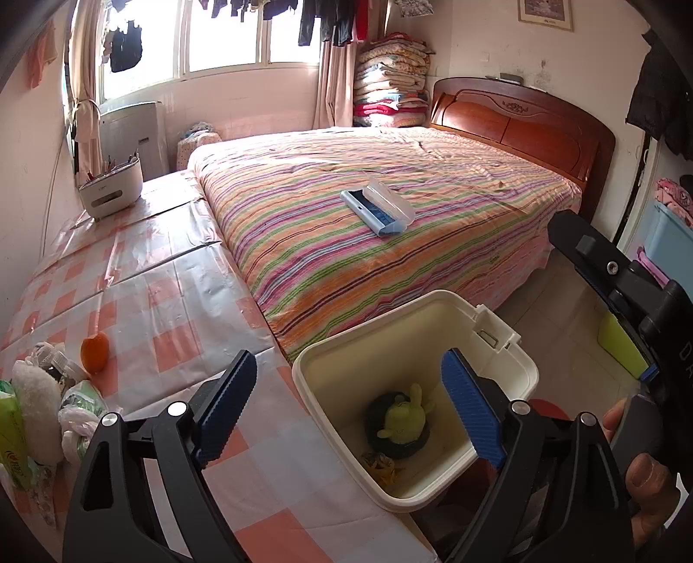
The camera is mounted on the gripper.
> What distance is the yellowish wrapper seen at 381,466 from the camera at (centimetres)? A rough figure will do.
The camera is 32 centimetres from the yellowish wrapper seen at 381,466.
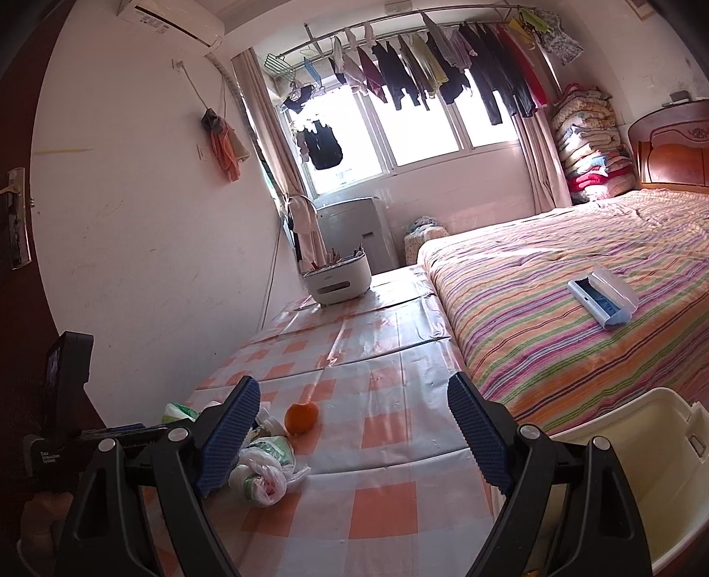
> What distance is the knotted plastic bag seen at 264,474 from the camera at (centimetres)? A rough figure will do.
The camera is 19 centimetres from the knotted plastic bag seen at 264,474.
